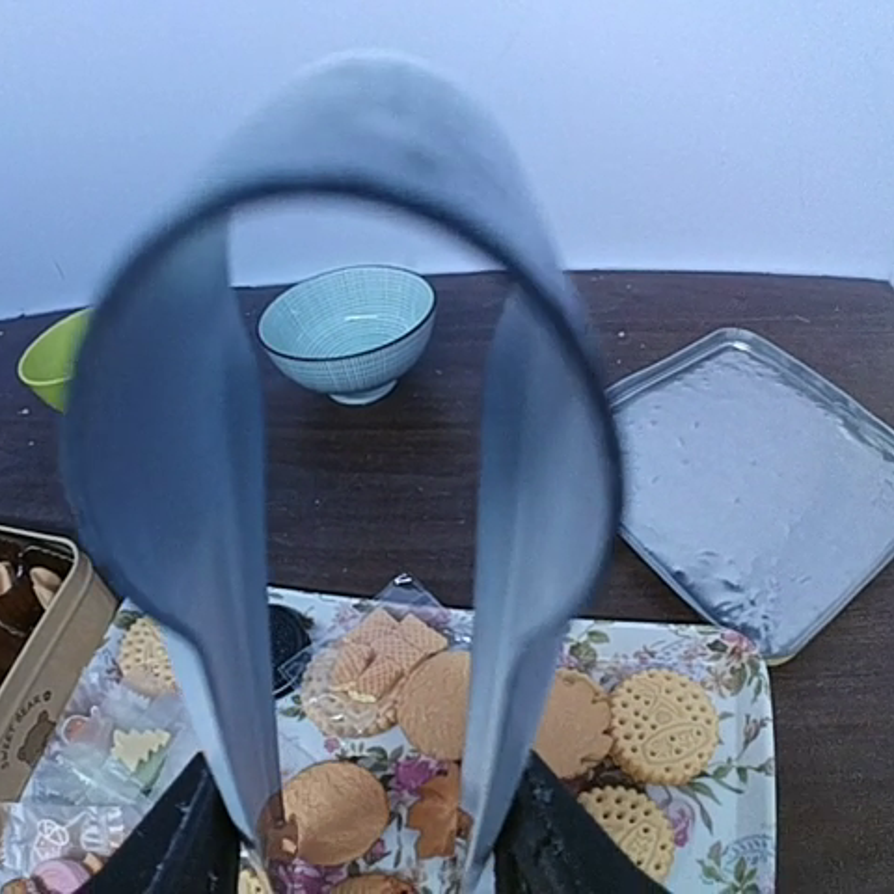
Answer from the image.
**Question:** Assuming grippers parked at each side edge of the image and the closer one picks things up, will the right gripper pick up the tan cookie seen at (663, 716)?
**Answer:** Yes

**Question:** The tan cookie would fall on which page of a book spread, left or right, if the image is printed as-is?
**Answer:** Right

